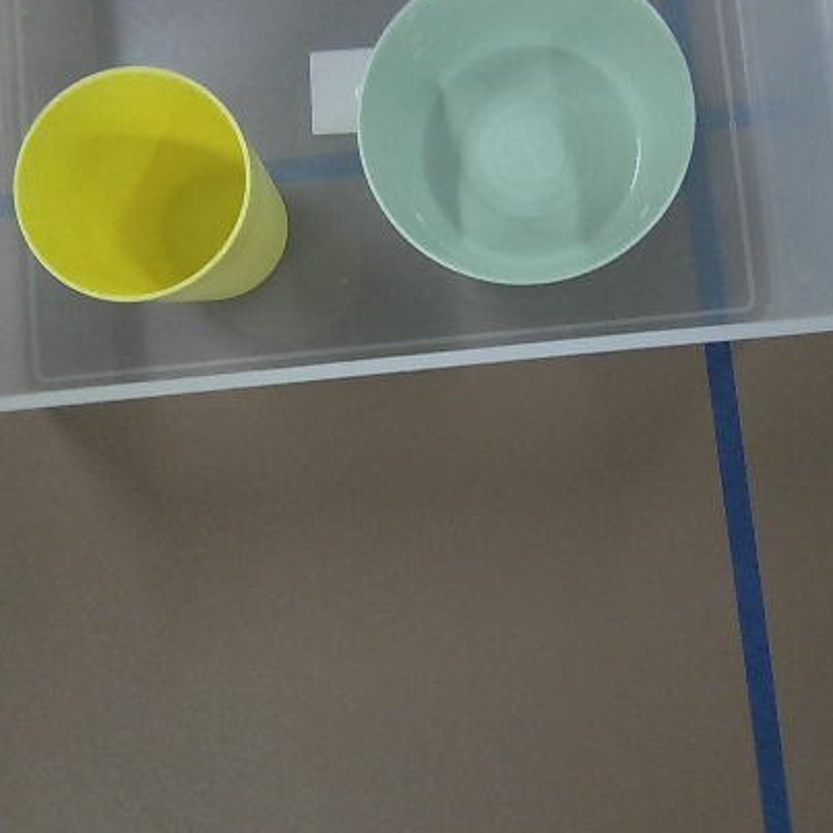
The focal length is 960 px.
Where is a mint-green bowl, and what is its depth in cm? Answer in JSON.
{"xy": [528, 108], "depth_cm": 38.4}
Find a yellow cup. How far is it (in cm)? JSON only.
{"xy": [147, 201], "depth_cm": 37.4}
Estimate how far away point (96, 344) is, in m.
0.388
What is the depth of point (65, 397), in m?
0.287
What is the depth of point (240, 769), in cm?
37.1
